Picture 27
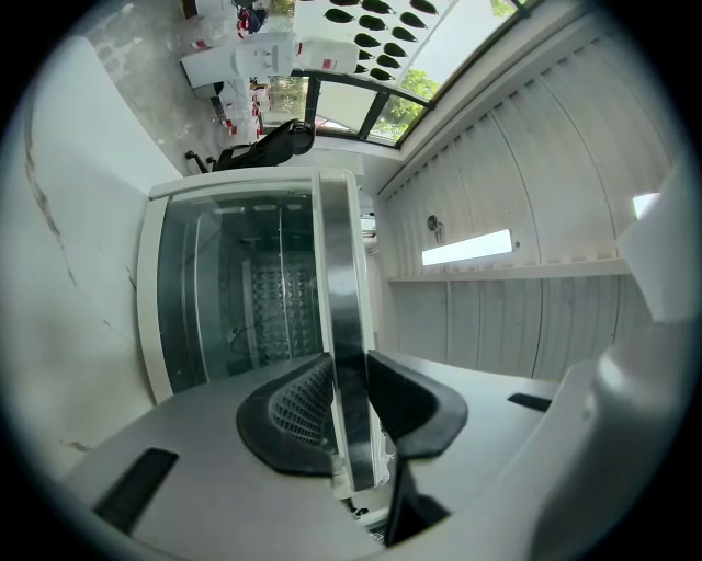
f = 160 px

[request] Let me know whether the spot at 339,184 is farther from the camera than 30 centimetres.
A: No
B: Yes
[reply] A
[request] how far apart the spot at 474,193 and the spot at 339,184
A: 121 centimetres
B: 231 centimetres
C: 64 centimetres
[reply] B
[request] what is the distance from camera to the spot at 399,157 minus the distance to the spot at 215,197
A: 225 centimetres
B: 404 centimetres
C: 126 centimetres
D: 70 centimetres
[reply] A
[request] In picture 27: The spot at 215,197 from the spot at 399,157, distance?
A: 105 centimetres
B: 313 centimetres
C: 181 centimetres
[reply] B
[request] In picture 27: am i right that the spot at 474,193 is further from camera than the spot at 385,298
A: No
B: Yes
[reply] A
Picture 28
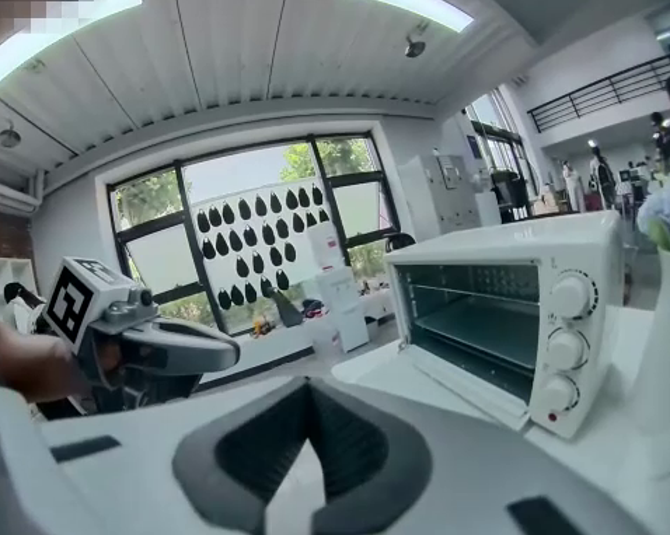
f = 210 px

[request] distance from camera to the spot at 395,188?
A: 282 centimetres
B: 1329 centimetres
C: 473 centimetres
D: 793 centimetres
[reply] A
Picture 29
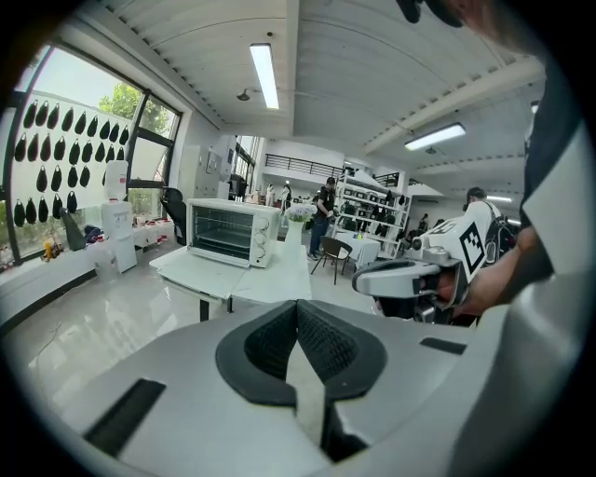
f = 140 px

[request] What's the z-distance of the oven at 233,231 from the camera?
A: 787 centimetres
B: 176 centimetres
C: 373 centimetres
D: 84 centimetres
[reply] D
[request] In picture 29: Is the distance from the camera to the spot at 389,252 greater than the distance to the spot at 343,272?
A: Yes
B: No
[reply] A
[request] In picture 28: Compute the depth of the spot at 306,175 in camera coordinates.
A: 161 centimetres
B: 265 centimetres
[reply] B
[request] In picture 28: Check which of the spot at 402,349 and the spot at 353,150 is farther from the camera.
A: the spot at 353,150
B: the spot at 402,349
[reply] A
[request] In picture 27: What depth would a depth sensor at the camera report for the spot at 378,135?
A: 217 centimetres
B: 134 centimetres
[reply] A
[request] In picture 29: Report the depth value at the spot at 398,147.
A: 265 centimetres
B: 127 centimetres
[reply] A
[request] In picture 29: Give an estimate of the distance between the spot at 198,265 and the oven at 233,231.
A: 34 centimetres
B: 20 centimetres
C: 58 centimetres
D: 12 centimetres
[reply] A
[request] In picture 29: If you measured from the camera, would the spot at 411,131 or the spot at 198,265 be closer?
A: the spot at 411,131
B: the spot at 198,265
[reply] B
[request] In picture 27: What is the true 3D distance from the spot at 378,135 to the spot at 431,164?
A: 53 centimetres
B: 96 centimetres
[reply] B
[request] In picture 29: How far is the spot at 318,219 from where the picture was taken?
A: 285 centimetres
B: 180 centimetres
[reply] A
